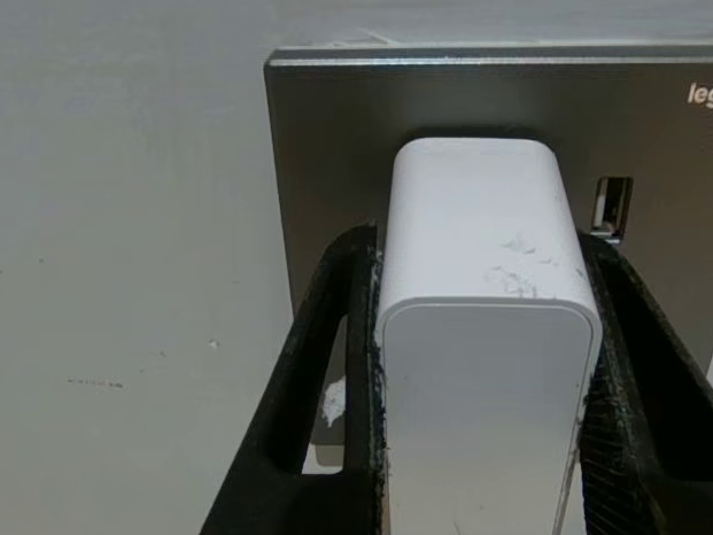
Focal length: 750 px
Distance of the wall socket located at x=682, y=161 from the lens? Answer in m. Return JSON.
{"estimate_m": 0.13}
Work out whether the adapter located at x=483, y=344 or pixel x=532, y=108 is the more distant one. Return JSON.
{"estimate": "pixel x=532, y=108"}
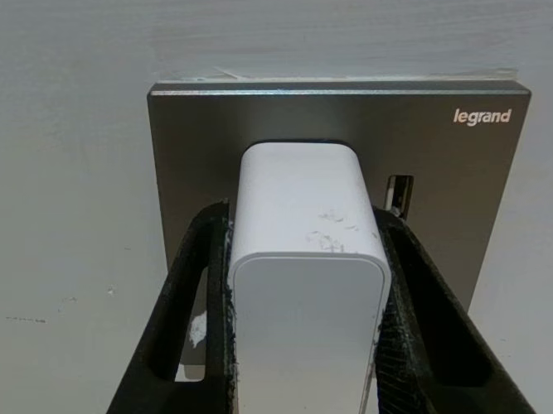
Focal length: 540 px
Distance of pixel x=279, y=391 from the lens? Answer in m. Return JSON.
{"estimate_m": 0.11}
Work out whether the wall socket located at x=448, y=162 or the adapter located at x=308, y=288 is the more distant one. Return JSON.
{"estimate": "wall socket"}
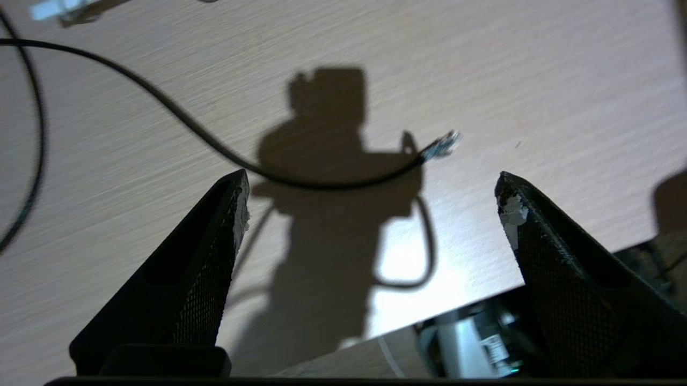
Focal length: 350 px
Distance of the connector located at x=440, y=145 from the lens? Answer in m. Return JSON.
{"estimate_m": 0.33}
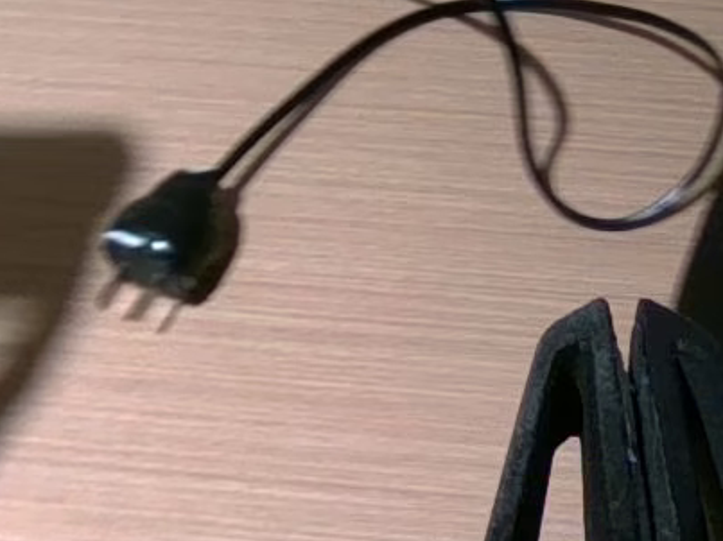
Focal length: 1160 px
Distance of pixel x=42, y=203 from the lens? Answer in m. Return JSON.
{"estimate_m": 0.43}
